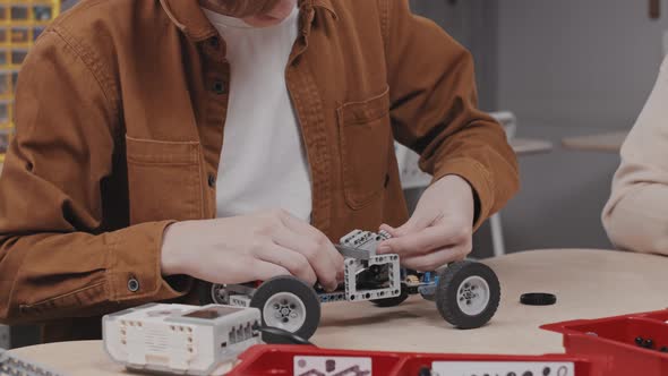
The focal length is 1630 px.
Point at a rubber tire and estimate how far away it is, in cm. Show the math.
Pixel: (297, 291)
Endpoints: (260, 284), (318, 324)
Apparent size = √((318 − 260)² + (324 − 284)²) = 70 px
Real size ≈ 6.2 cm
Distance = focal length × real size / apparent size = 1630 × 6.2 / 70 = 144.4 cm
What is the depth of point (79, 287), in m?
1.565
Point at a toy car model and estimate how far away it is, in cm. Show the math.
Pixel: (371, 284)
Endpoints: (202, 296), (498, 284)
Apparent size = √((498 − 202)² + (296 − 284)²) = 296 px
Real size ≈ 27.5 cm
Distance = focal length × real size / apparent size = 1630 × 27.5 / 296 = 151.4 cm
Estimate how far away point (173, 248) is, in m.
1.537
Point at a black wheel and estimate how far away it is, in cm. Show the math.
Pixel: (288, 307)
Endpoints: (257, 289), (317, 326)
Apparent size = √((317 − 257)² + (326 − 289)²) = 70 px
Real size ≈ 6.2 cm
Distance = focal length × real size / apparent size = 1630 × 6.2 / 70 = 144.4 cm
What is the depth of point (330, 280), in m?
1.505
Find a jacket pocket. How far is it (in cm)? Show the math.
Pixel: (365, 148)
Endpoints: (360, 207), (369, 99)
Apparent size = √((369 − 360)² + (207 − 99)²) = 108 px
Real size ≈ 12.4 cm
Distance = focal length × real size / apparent size = 1630 × 12.4 / 108 = 187.1 cm
